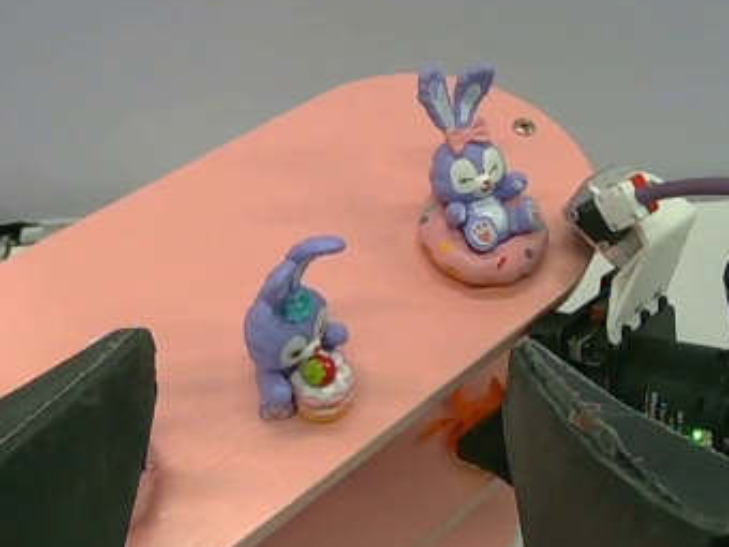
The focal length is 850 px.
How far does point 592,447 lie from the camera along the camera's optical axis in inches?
3.73

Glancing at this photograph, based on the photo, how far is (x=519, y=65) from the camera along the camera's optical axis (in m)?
0.804

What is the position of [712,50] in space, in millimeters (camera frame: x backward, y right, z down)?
(-806, 335, -214)

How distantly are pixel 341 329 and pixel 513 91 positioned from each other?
542mm

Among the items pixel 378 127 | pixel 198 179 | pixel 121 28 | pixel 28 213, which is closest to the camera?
pixel 198 179

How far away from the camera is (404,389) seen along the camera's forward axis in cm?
36.4

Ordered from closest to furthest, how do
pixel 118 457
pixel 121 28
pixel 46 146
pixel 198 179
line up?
pixel 118 457
pixel 198 179
pixel 121 28
pixel 46 146

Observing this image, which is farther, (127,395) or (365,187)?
(365,187)

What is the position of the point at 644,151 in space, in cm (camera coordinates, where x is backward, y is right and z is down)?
(-90.0, 29.9, -13.1)

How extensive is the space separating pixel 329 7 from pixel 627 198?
0.449 m

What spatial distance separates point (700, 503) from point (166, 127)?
31.87 inches

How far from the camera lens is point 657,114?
2.832ft

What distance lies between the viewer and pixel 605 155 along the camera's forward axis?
903 mm

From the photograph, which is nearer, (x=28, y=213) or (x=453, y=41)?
(x=453, y=41)

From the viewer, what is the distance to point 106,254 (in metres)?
0.398

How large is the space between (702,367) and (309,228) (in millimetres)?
192

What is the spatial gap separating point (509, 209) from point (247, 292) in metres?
0.128

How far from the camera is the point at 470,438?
0.481 metres

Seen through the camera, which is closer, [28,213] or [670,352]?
[670,352]

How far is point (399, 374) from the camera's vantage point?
0.368 metres

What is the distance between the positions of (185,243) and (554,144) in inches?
8.10

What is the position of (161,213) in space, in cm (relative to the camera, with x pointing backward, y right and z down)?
(-41.6, -10.0, -3.0)

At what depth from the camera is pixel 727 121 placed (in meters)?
0.874
